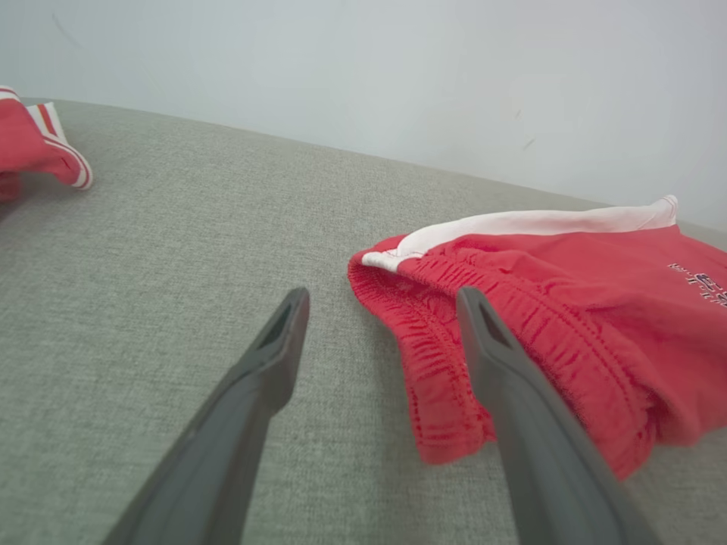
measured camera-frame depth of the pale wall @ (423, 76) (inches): 19.2
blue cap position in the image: Not in this picture.
